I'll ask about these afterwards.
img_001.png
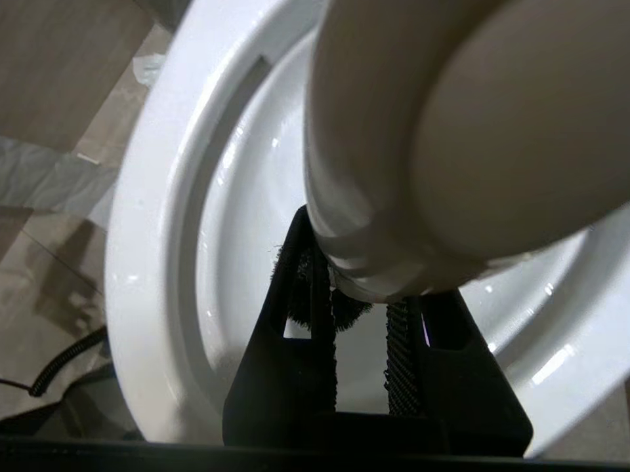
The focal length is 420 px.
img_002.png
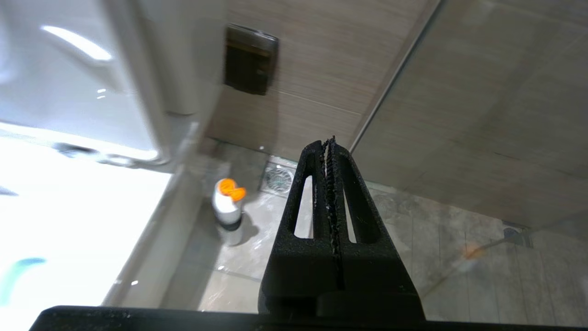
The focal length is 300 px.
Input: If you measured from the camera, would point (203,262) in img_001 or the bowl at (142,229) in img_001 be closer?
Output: The bowl at (142,229) in img_001
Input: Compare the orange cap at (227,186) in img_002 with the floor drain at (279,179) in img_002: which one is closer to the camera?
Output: The orange cap
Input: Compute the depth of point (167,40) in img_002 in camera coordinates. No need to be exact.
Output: Approx. 11 inches
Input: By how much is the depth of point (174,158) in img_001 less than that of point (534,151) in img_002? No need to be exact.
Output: 14 inches
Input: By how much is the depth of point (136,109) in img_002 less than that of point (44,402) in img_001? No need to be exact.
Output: 19 inches
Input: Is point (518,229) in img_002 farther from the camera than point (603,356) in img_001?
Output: Yes
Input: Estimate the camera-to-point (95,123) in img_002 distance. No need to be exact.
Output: Approx. 12 inches
